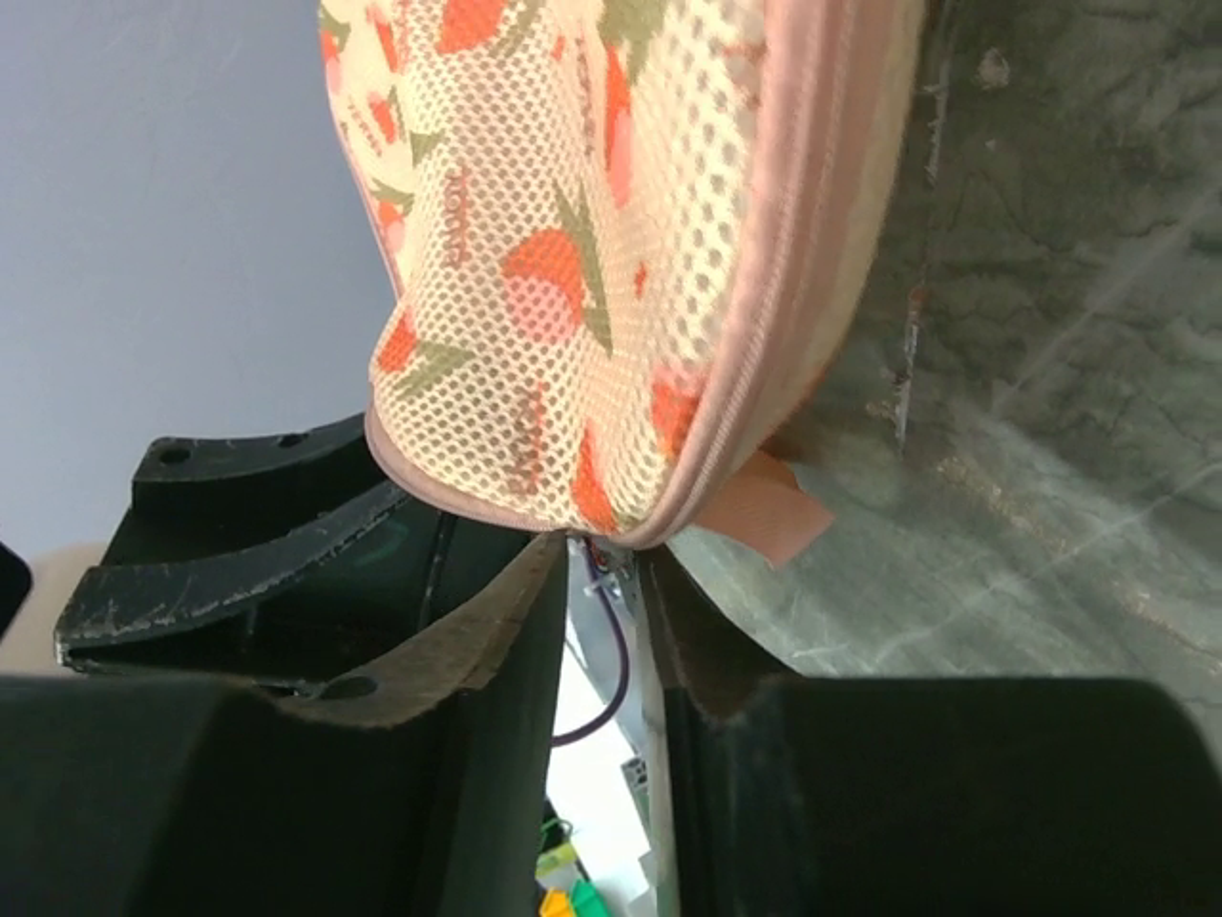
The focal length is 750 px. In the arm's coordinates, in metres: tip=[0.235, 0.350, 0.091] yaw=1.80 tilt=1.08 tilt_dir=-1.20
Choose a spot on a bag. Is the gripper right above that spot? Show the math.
Bag: pixel (625, 195)
Going straight down, the gripper lands at: (898, 404)
Offset right in the image ≈ -0.020 m
Offset up in the image ≈ 0.064 m
Image right, in the arm's axes = (cos(yaw), sin(yaw)) = (cos(1.80), sin(1.80)) = (-0.227, 0.974)
Image up, in the arm's axes = (-sin(yaw), cos(yaw)) = (-0.974, -0.227)
Move = offset right × image right + offset up × image up = -0.020 × (-0.227, 0.974) + 0.064 × (-0.974, -0.227) = (-0.058, -0.034) m
Goal = tip + move = (0.235, 0.350) + (-0.058, -0.034) = (0.177, 0.316) m
Distance to move = √((-0.058)² + (-0.034)²) = 0.067 m
Lined up (within 0.02 m)? 0.067 ≥ 0.02, so no
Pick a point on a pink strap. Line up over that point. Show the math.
Pink strap: pixel (760, 507)
Going straight down, the gripper lands at: (898, 404)
Offset right in the image ≈ -0.003 m
Offset up in the image ≈ -0.027 m
Image right, in the arm's axes = (cos(yaw), sin(yaw)) = (cos(1.80), sin(1.80)) = (-0.227, 0.974)
Image up, in the arm's axes = (-sin(yaw), cos(yaw)) = (-0.974, -0.227)
Move = offset right × image right + offset up × image up = -0.003 × (-0.227, 0.974) + (-0.027) × (-0.974, -0.227) = (0.027, 0.003) m
Goal = tip + move = (0.235, 0.350) + (0.027, 0.003) = (0.262, 0.353) m
Distance to move = √(0.027² + 0.003²) = 0.027 m
Already lined up (within 0.02 m)? 0.027 ≥ 0.02, so no
